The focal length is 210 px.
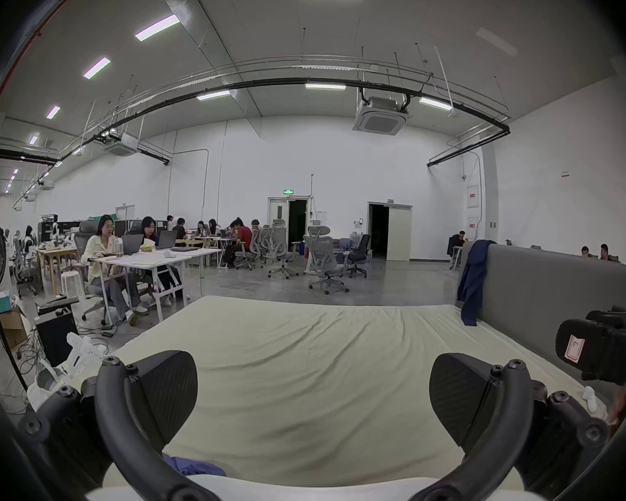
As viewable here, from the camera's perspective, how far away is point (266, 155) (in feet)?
23.235

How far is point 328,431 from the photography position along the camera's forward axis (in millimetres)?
424

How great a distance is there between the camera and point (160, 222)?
7.184 m

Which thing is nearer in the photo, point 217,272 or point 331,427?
point 331,427

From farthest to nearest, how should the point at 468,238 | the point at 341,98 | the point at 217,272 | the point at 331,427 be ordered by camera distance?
the point at 468,238
the point at 341,98
the point at 217,272
the point at 331,427

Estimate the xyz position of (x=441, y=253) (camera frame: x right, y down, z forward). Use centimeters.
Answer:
(511.6, 13.7, 725.0)

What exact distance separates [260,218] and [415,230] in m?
5.804

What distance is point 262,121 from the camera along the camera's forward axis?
693.8 cm

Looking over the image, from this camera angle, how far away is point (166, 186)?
7.252m

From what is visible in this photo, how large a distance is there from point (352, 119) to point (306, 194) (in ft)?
11.363

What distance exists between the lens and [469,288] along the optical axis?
3.659 feet

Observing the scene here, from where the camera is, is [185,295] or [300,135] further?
[300,135]

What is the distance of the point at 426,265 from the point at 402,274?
239.0 centimetres

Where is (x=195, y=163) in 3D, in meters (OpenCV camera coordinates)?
(-4.794, -3.545, 7.141)

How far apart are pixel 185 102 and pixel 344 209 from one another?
6955mm

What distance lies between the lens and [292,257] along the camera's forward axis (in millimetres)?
4375

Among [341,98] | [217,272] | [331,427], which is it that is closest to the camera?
[331,427]

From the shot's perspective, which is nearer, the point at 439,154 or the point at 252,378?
the point at 252,378

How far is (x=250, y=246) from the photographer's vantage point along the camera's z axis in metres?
4.845

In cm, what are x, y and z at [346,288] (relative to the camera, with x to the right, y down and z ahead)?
(57.8, 65.2, 351.2)

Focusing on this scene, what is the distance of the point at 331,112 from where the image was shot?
6.579 metres

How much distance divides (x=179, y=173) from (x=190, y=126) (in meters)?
2.146

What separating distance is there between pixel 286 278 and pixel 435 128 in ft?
26.061
